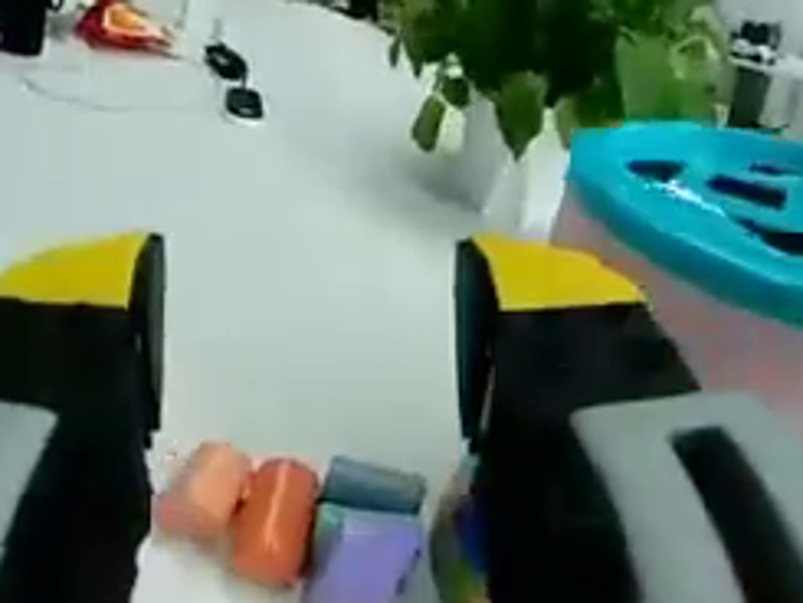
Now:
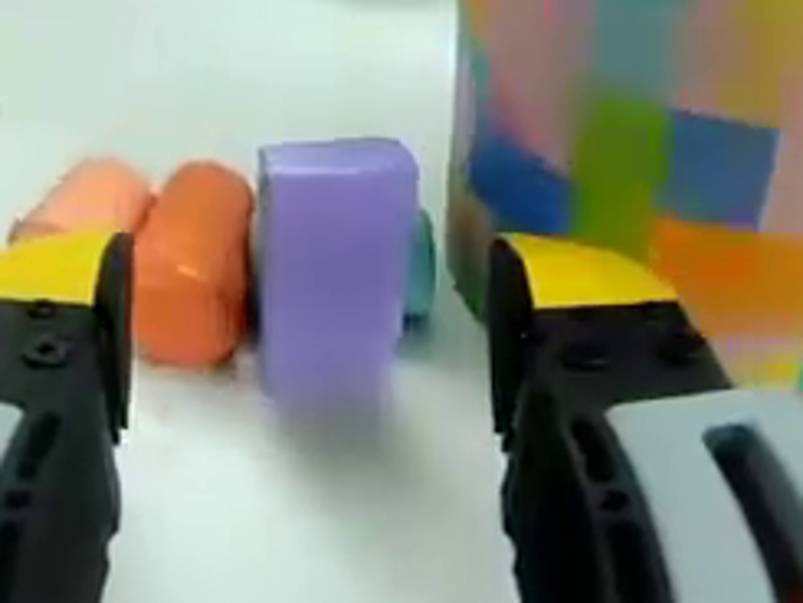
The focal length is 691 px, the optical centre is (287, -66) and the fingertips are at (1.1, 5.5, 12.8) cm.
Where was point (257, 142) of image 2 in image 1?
[324, 431]
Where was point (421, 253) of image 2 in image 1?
[416, 552]
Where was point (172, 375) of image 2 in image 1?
[249, 587]
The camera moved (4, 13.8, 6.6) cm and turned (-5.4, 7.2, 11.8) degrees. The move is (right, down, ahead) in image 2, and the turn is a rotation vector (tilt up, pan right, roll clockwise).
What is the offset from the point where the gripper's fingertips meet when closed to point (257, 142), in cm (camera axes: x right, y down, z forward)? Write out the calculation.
In image 1: (324, 431)
Lens distortion: too large to triangulate
Depth by eye ≈ 27.6 cm
Right of the camera ≈ -1.3 cm
Down from the camera ≈ 8.6 cm
From the fingertips = (right, down, depth) - fingertips = (-1.3, 8.6, 27.6) - (1.1, 5.5, 12.8) = (-2.4, 3.1, 14.8) cm
Would closing now pinch that exact spot? no
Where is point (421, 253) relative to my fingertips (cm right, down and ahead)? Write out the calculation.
In image 1: (416, 552)
Lens distortion: too large to triangulate
Depth by eye ≈ 15.3 cm
Right of the camera ≈ 3.2 cm
Down from the camera ≈ 7.8 cm
From the fingertips = (right, down, depth) - fingertips = (3.2, 7.8, 15.3) - (1.1, 5.5, 12.8) = (2.1, 2.3, 2.5) cm
Would closing now pinch that exact spot? no
